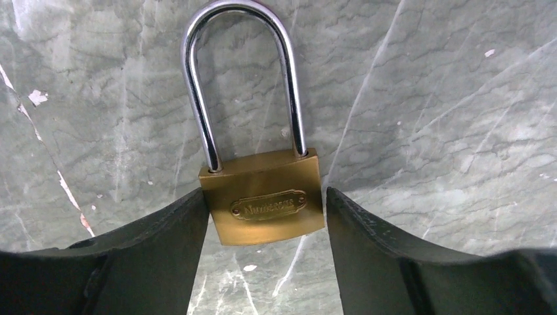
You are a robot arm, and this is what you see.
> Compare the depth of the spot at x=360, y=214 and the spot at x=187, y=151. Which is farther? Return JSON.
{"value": "spot at x=187, y=151"}
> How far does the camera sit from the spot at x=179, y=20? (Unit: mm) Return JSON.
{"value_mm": 113}
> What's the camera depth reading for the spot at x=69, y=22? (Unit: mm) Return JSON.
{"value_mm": 111}
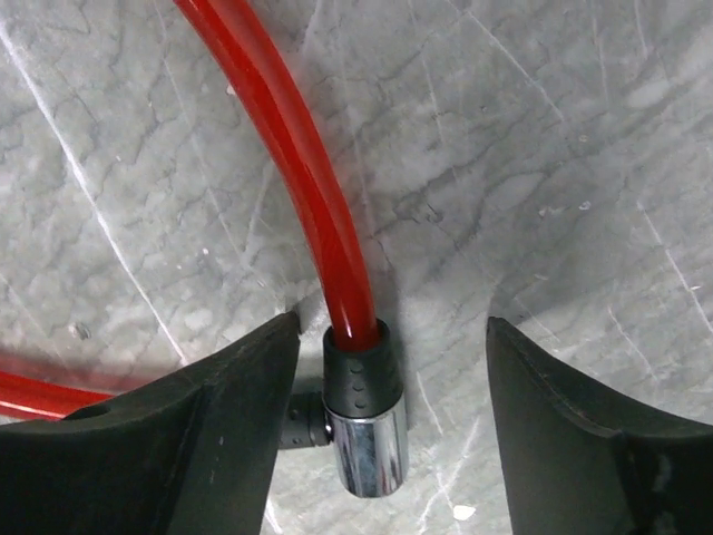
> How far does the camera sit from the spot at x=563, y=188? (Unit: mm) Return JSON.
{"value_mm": 124}
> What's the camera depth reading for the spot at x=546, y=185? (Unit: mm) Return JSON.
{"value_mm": 125}
